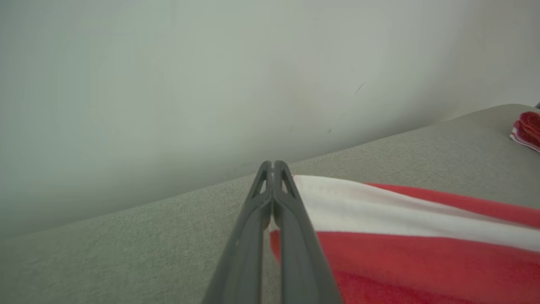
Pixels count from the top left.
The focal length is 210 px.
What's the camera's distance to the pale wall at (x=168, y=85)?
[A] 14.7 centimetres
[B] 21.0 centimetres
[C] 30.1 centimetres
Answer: [B] 21.0 centimetres
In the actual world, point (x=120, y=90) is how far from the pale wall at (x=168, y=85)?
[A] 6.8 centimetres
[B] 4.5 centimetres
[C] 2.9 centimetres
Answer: [B] 4.5 centimetres
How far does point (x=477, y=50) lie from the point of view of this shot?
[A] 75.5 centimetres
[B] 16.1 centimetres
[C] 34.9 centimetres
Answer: [C] 34.9 centimetres
